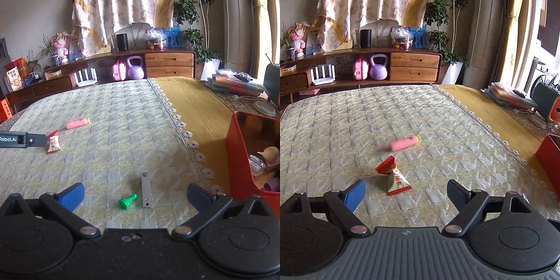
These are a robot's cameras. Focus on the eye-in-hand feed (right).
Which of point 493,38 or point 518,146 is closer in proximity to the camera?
point 518,146

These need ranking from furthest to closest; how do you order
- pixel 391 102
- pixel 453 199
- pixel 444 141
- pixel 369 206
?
pixel 391 102 > pixel 444 141 > pixel 369 206 > pixel 453 199

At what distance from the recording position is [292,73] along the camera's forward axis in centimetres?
111.2

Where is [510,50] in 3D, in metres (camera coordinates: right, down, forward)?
(0.965, -0.932, 1.294)

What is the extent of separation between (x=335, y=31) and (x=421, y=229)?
5.949 feet

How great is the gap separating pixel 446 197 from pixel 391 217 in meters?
0.08

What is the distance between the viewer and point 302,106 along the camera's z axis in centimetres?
34.6

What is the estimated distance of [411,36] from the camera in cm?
143.2

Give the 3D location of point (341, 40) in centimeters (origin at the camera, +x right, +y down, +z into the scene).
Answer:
(-77.3, -102.9, 127.0)

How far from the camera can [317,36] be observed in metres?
1.15

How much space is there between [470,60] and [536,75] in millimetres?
876

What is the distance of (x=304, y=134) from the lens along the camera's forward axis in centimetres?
28.3

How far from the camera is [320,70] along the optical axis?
134.2 cm

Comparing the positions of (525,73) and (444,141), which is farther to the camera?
(525,73)

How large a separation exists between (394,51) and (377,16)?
1.484ft

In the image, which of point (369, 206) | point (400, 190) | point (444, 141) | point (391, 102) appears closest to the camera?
point (369, 206)

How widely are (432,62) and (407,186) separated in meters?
1.56

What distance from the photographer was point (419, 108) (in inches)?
16.78

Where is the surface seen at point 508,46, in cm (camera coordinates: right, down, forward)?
(92.6, -95.6, 126.6)

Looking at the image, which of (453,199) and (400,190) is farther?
(400,190)

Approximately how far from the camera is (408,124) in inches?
14.09

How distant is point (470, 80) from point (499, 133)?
1.58 m

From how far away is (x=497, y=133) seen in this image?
38.4cm
